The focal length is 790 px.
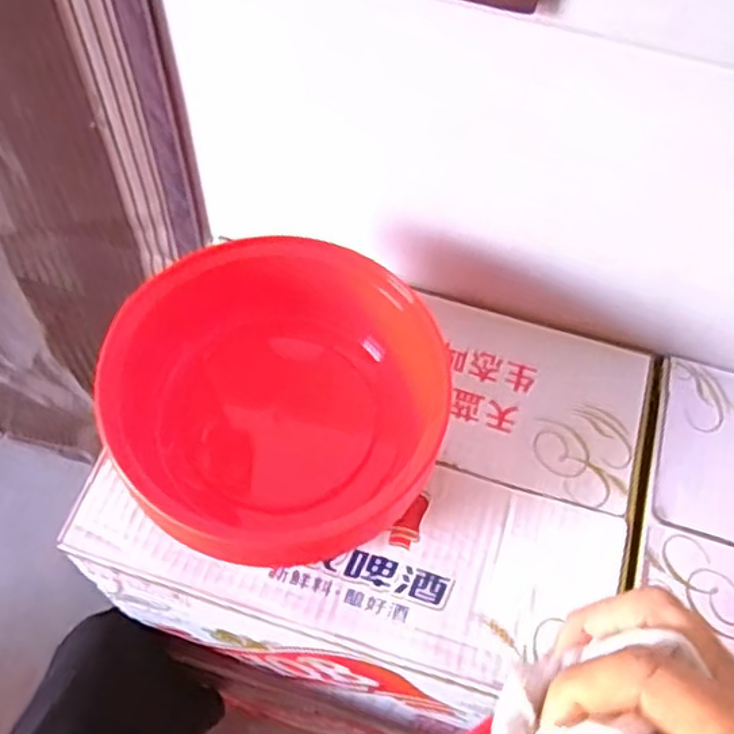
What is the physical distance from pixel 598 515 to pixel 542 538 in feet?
0.115

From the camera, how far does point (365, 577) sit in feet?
1.393

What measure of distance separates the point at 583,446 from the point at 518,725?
0.246 metres

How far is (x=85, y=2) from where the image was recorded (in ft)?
1.289

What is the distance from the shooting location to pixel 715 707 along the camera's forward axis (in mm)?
219

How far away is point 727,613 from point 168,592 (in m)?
0.305

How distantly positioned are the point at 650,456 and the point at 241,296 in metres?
0.252

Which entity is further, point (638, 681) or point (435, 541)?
point (435, 541)

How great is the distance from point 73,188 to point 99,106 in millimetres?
99

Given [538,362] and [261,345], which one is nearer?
[261,345]

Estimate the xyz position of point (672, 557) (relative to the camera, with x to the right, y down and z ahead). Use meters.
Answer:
(0.166, 0.104, 0.430)

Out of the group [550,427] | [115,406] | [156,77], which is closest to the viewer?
[115,406]

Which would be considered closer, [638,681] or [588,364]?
[638,681]

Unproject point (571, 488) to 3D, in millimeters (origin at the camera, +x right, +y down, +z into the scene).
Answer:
(117, 70, 452)

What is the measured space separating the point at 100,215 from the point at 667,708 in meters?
0.470

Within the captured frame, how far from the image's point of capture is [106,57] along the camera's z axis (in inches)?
16.50

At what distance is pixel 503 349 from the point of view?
502mm

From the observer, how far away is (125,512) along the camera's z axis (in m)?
0.432

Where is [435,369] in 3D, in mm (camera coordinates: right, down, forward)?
(34, 1, 396)

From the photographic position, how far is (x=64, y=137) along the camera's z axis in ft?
1.619

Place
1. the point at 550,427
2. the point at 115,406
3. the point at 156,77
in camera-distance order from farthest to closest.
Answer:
the point at 550,427 > the point at 156,77 > the point at 115,406

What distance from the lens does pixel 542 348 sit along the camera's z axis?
1.655ft

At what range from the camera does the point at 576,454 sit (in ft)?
1.514
